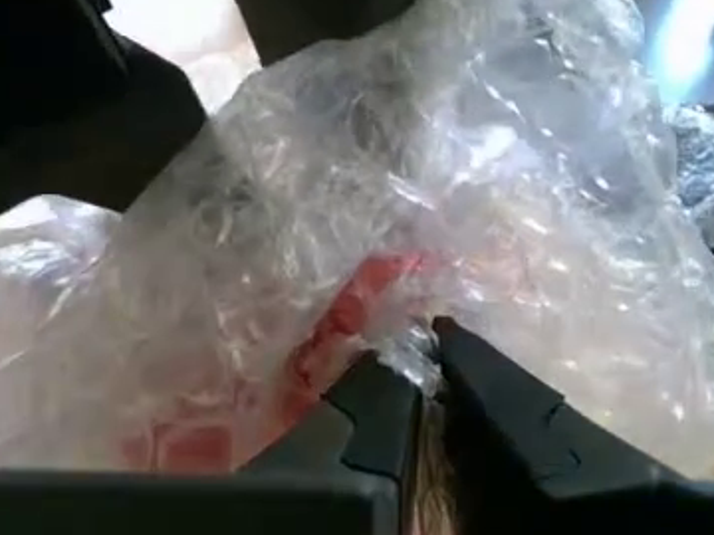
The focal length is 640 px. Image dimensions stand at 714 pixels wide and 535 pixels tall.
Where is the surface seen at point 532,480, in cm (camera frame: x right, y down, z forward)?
(1.6, 1.9, 5.9)

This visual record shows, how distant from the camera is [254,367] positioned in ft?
0.373

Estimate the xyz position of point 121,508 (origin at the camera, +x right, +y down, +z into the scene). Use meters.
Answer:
(-0.013, 0.013, 0.035)

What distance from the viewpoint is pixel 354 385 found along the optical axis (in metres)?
0.079

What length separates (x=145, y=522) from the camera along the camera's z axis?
0.117ft

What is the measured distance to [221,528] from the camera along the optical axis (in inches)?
1.41

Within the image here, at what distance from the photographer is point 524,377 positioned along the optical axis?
0.082 metres

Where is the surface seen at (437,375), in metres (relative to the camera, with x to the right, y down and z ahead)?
(0.011, 0.015, 0.089)

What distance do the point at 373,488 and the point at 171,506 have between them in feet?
0.036

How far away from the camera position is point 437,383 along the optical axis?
89mm

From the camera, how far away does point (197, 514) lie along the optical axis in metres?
0.036

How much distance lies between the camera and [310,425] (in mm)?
69

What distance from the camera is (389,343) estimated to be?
0.308 feet
